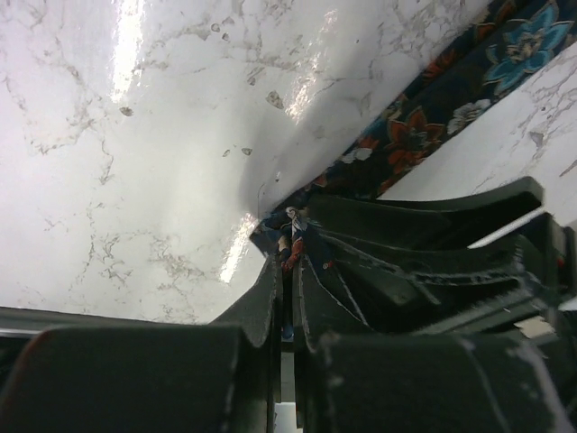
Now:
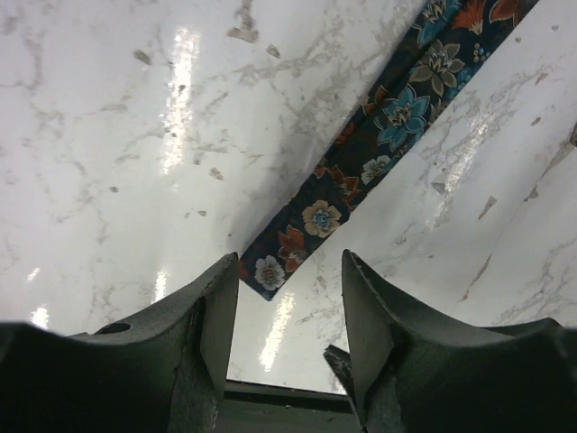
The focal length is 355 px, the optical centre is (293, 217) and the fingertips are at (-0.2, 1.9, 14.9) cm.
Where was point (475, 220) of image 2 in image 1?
[556, 177]
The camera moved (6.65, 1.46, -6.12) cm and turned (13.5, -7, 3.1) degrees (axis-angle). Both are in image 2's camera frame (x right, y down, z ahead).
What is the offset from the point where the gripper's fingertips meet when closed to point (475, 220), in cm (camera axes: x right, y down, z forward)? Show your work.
In image 1: (556, 177)
Lens distortion: small
Without the rotation = (556, 177) rotated by (-13.5, 7, -3.1) degrees = (628, 244)
Disparity in x = 628 - 475 = 153 px
Pixels from centre = 628 - 293 = 335 px
Depth = (focal length · move right - pixels from centre · move ahead) / disparity = (355 · 6.65 - 335 · (-6.12)) / 153 = (2360.75 - (-2050.2)) / 153 = 4410.95 / 153 = 28.8 cm
Right of the camera = (x - centre x) · depth / focal length = (475 - 293) · 28.8 / 355 = 14.8 cm
Down from the camera = (y - centre y) · depth / focal length = (220 - 217) · 28.8 / 355 = 0.2 cm
Offset = (right, down, depth) - fingertips = (14.8, 0.2, 28.8) - (-0.2, 1.9, 14.9) = (15.0, -1.7, 13.9) cm
Between the fingers? no
